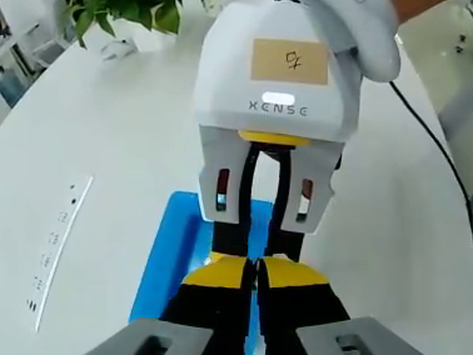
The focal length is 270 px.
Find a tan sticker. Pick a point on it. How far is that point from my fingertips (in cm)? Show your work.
Where the fingertips would meet: at (261, 263), depth ≈ 11.6 cm
Tan sticker: at (279, 59), depth ≈ 8.5 cm
Forward = object depth - fingertip depth = 8.5 - 11.6 = -3.1 cm
Right of the fingertips ≈ 0.5 cm
Down from the fingertips ≈ -8.5 cm
Total distance = √(forward² + right² + down²) = √((-3.1)² + 0.5² + (-8.5)²) = 9.1 cm
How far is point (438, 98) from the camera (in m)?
1.43
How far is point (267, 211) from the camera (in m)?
0.27
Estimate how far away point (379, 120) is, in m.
0.39
